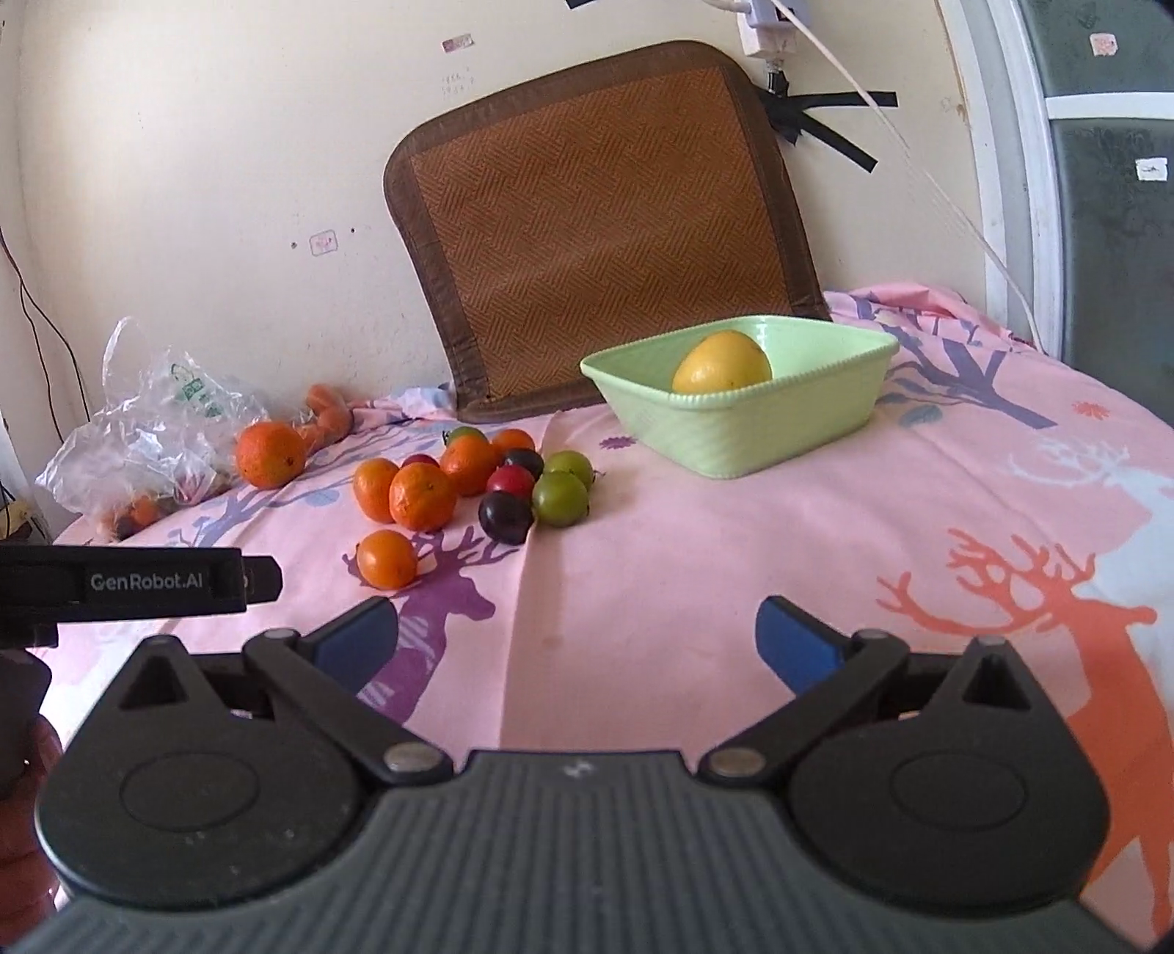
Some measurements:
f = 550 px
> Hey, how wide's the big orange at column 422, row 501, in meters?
0.038
